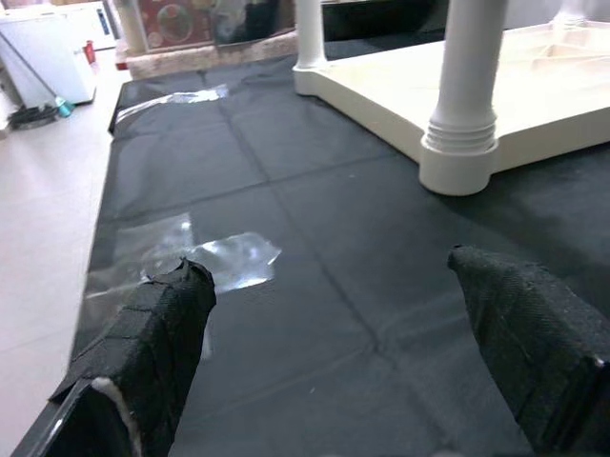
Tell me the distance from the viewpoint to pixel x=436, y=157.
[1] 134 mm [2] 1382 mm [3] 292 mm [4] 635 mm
3
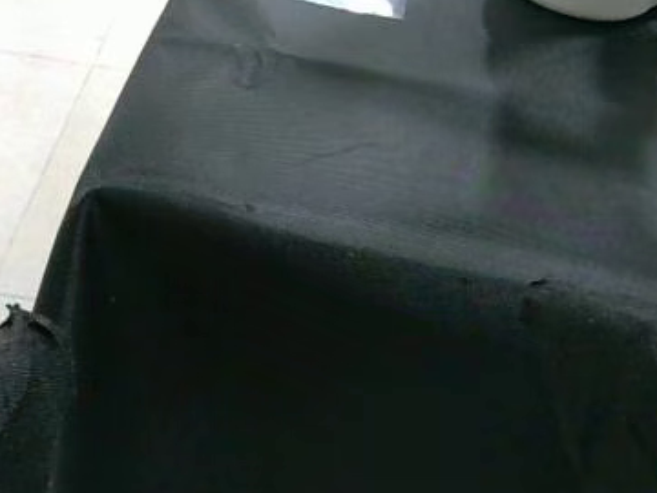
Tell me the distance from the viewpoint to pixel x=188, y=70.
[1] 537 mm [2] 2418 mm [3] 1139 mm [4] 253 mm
4
